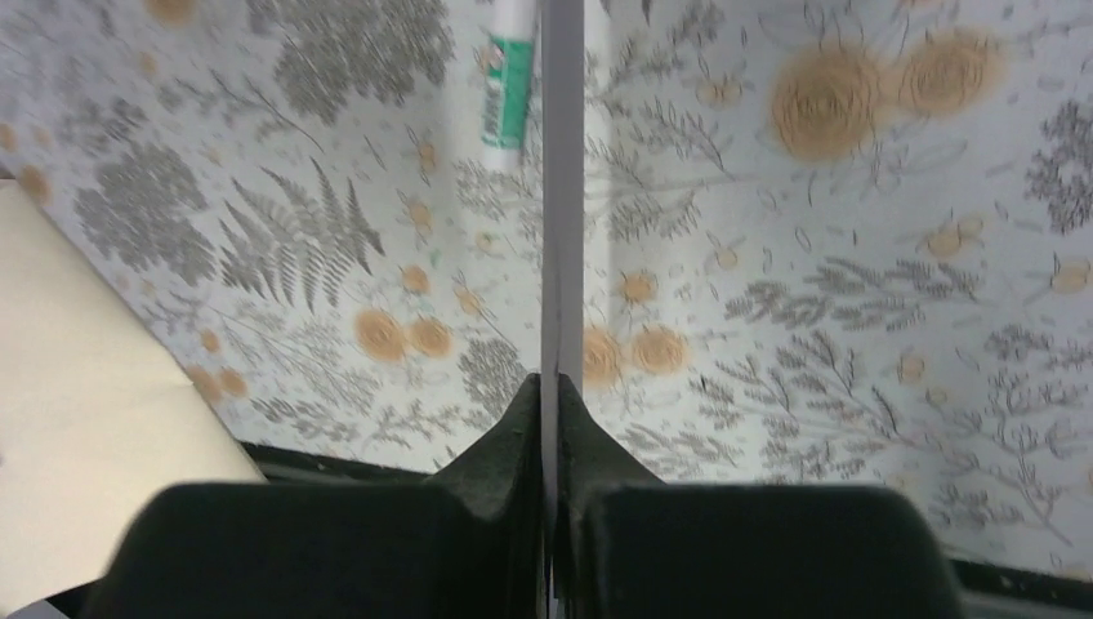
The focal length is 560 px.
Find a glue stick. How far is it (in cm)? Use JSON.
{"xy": [511, 52], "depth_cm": 26.6}
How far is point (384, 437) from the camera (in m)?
0.419
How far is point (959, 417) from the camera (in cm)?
26.2
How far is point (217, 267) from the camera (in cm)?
40.7
